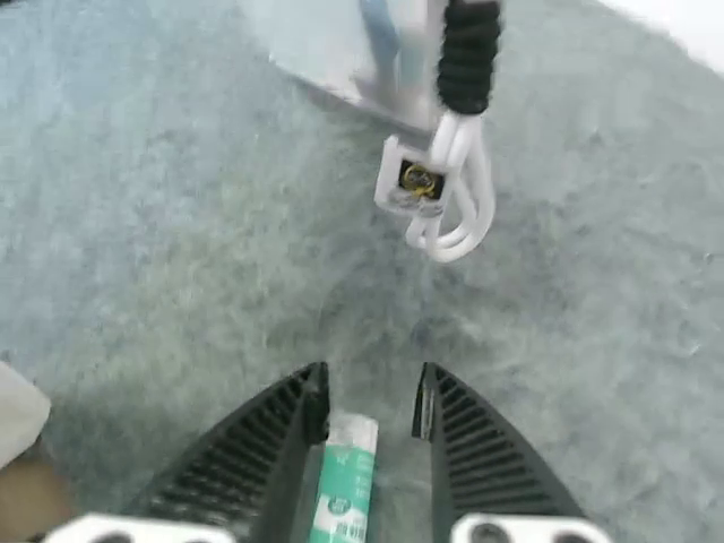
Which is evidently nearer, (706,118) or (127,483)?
(127,483)

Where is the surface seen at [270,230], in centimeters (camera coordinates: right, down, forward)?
(-5.3, -2.2, 26.5)

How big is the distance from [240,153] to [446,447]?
0.781ft

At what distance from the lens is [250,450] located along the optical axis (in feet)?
0.31

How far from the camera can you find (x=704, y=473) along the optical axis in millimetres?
221

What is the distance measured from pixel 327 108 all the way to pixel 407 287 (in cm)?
13.8

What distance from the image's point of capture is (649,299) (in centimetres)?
26.5

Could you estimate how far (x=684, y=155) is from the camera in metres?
0.33

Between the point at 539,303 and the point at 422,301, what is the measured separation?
59mm

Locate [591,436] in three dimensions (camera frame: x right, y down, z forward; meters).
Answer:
(0.095, 0.071, 0.223)

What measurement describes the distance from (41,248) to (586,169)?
0.30 metres

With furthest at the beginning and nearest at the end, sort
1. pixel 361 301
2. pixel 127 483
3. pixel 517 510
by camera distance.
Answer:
pixel 361 301
pixel 127 483
pixel 517 510

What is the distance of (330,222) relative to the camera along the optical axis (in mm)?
271

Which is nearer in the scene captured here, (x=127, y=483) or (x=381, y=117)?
(x=127, y=483)

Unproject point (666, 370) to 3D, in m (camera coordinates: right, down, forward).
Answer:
(0.141, 0.047, 0.246)

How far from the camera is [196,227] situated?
26.1cm

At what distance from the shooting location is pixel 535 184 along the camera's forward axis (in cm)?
29.8

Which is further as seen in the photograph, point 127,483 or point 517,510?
point 127,483

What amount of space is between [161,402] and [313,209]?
0.12 meters

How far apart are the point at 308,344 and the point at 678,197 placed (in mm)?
238

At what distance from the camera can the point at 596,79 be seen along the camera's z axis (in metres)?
0.36

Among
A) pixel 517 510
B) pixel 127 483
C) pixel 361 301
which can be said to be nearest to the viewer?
pixel 517 510

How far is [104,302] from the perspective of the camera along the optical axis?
23.3cm
